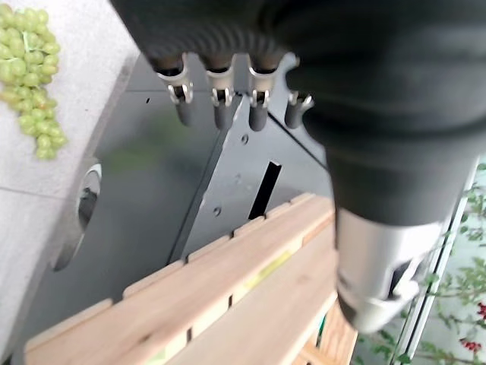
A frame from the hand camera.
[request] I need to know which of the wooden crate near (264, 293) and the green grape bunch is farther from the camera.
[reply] green grape bunch
